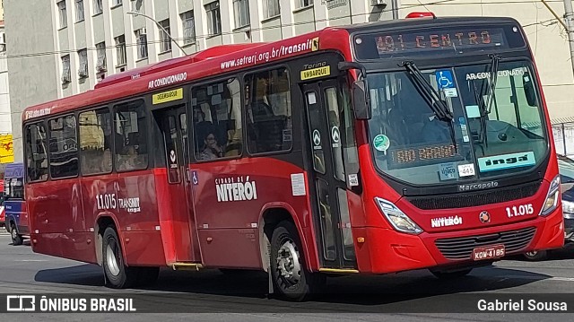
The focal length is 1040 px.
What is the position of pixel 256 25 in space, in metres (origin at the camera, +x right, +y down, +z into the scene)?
(-1.23, -5.39, 41.31)

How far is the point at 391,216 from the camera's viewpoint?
34.1 feet

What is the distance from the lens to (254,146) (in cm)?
1232

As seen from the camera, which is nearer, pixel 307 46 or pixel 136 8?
pixel 307 46

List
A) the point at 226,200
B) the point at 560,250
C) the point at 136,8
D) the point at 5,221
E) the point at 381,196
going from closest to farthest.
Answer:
the point at 381,196 < the point at 226,200 < the point at 560,250 < the point at 5,221 < the point at 136,8

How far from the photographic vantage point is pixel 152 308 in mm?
12992

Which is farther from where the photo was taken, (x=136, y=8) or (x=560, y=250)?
(x=136, y=8)

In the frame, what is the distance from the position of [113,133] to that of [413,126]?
659 centimetres

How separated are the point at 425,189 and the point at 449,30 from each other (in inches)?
71.6

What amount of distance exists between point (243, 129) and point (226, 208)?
1160 mm

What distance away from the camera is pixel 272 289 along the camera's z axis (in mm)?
12352

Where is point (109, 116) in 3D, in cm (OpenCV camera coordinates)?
(-272, -69, 1594)

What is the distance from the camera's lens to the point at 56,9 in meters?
58.5

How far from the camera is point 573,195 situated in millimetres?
14539

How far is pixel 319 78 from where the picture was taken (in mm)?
11172

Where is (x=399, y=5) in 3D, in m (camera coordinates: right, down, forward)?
(3.82, -5.27, 35.22)

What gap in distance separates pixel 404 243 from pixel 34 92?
53380 millimetres

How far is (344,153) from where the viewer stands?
35.6 feet

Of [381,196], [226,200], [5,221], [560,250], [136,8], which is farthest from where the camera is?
[136,8]

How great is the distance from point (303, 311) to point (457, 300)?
166 cm

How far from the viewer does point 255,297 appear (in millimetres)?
13273

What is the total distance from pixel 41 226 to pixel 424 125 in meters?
9.89

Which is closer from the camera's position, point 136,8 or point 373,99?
point 373,99
